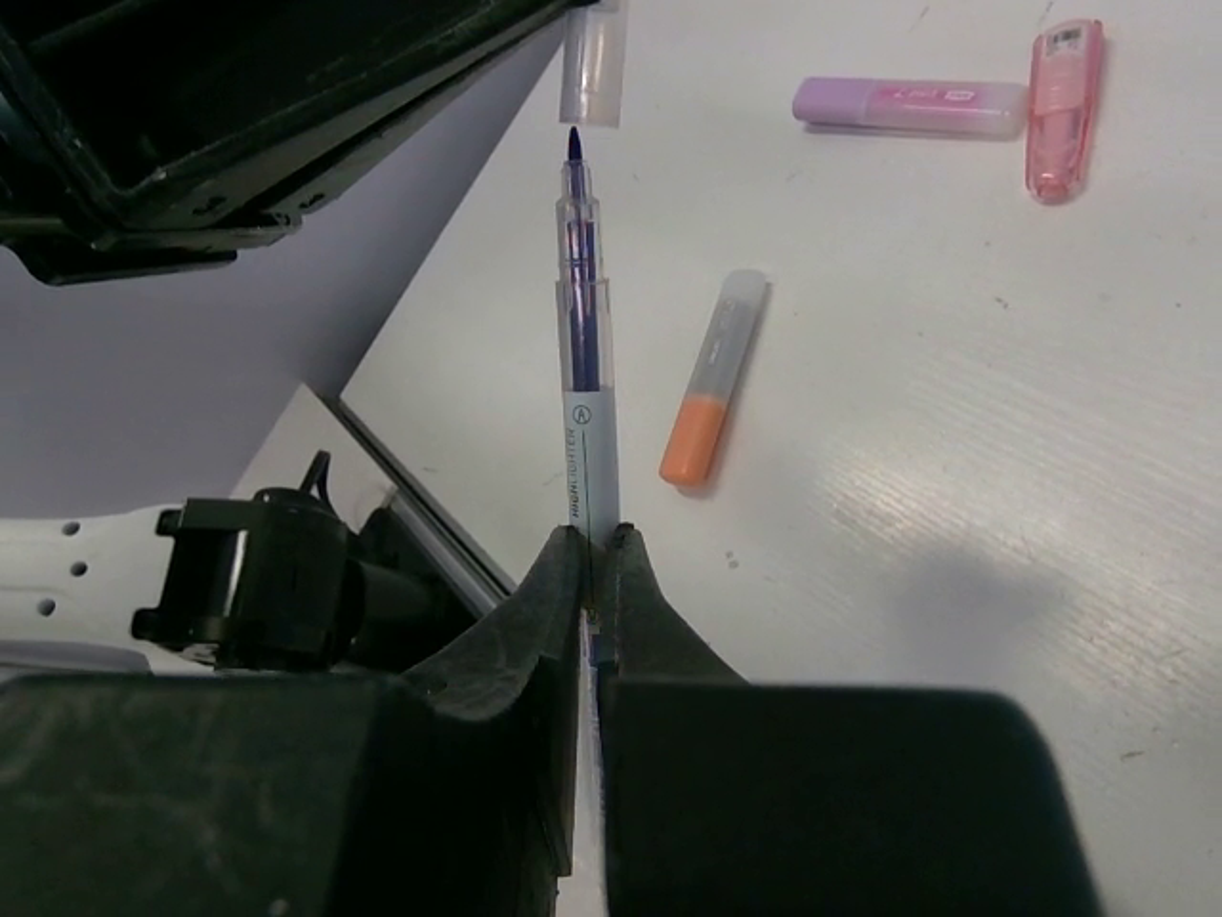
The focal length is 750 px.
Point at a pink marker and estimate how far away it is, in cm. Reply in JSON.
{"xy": [978, 109], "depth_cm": 33.6}
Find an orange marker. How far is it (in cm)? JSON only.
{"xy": [739, 304], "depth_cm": 38.4}
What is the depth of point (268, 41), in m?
0.11
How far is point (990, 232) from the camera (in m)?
0.33
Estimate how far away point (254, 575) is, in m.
0.33
